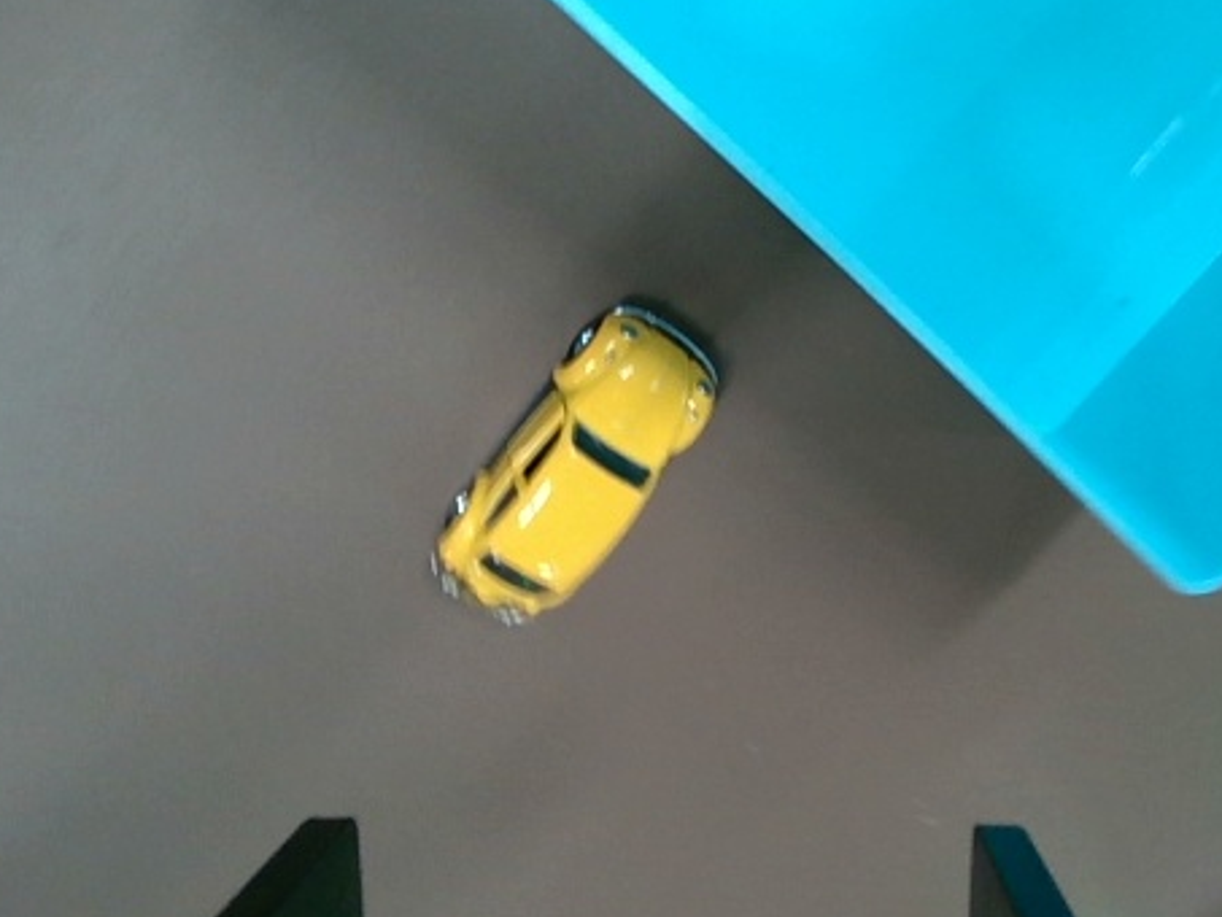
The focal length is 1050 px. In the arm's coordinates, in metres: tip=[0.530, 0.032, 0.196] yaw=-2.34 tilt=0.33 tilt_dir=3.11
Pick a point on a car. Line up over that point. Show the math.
Car: pixel (581, 459)
Going straight down, the gripper lands at: (575, 471)
Gap right in the image ~ 0.001 m
Gap up in the image ~ 0.003 m
Image right, in the arm's axes = (cos(yaw), sin(yaw)) = (cos(-2.34), sin(-2.34)) = (-0.696, -0.718)
Image up, in the arm's axes = (-sin(yaw), cos(yaw)) = (0.718, -0.696)
Move = gap right * image right + gap up * image up = 0.001 * (-0.696, -0.718) + 0.003 * (0.718, -0.696) = (0.001, -0.003) m
Target = tip + move = (0.530, 0.032) + (0.001, -0.003) = (0.531, 0.029) m
Distance to move = sqrt(0.001**2 + (-0.003)**2) = 0.003 m
Already lined up (within 0.02 m)? 0.003 < 0.02, so yes
